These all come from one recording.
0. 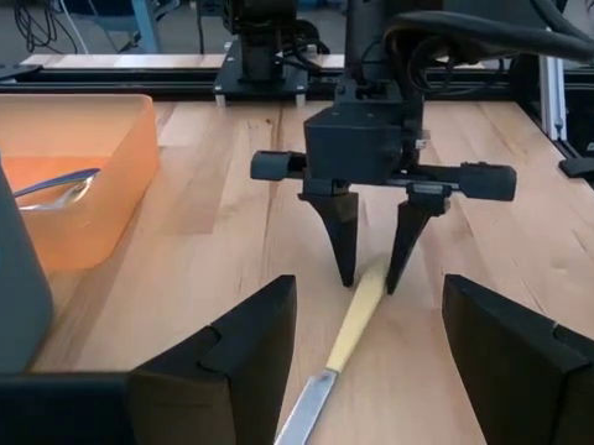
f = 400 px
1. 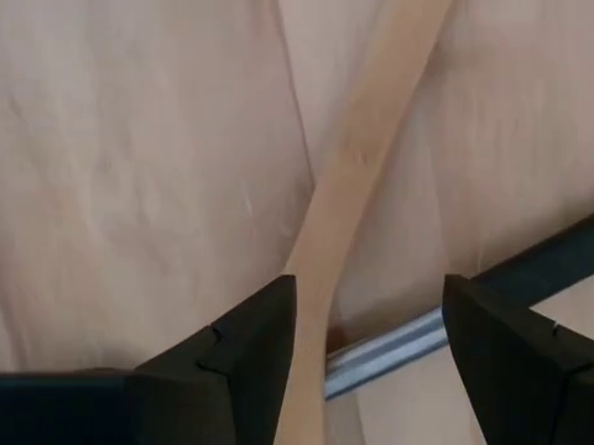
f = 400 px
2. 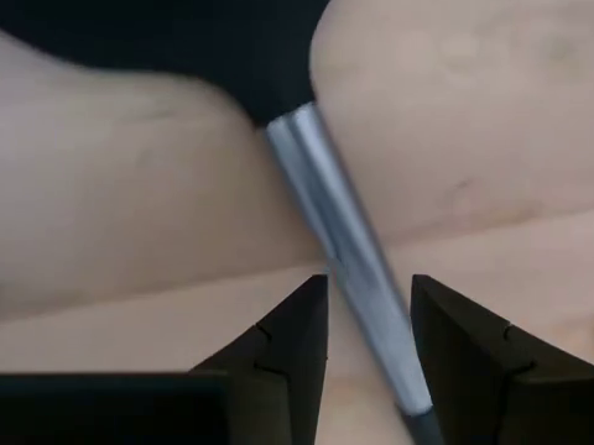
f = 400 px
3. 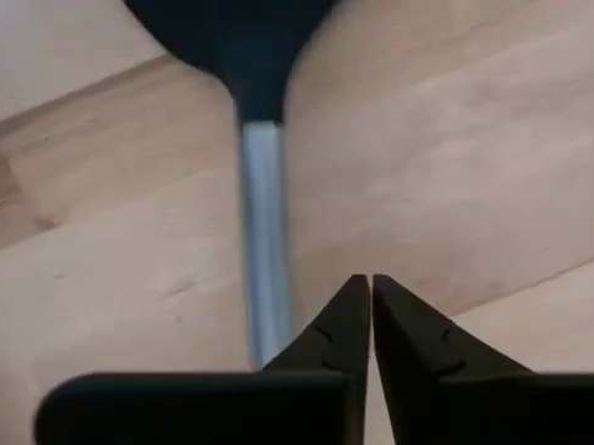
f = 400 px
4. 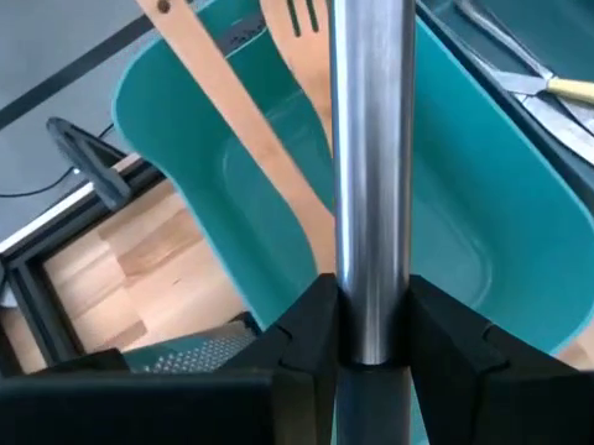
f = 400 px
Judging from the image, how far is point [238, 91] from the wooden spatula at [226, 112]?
15 mm.

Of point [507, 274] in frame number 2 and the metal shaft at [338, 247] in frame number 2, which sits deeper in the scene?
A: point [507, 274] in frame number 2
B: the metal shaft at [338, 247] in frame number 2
A

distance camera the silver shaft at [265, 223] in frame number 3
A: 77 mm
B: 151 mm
B

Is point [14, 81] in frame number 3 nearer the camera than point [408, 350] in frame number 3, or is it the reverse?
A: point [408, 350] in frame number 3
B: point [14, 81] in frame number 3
A

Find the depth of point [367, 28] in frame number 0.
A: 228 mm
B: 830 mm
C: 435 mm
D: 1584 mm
A

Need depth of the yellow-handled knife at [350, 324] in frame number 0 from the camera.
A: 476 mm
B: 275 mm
B

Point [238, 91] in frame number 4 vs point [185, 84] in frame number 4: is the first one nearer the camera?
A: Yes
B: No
A

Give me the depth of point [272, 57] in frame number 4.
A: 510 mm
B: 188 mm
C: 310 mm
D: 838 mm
C

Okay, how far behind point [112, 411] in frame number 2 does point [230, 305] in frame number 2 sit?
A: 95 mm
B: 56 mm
A

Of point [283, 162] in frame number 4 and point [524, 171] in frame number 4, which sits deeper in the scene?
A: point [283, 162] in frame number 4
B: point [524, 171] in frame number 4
A

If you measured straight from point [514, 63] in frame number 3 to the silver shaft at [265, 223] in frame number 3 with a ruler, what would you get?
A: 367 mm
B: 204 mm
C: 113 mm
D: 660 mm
C

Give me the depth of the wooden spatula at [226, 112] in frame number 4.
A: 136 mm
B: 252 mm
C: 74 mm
B

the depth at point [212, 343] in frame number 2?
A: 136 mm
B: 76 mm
A

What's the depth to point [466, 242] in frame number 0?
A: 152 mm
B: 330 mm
B

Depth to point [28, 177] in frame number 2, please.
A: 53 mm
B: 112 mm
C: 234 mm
B

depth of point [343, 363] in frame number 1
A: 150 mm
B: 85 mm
A

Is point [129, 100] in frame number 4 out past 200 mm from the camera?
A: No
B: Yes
B

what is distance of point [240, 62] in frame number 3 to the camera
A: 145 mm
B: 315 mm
A

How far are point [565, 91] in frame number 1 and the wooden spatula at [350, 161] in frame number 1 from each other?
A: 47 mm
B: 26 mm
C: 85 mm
C

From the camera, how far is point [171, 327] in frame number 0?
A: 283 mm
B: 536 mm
A

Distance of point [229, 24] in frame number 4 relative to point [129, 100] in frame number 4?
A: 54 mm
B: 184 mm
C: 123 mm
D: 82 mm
D

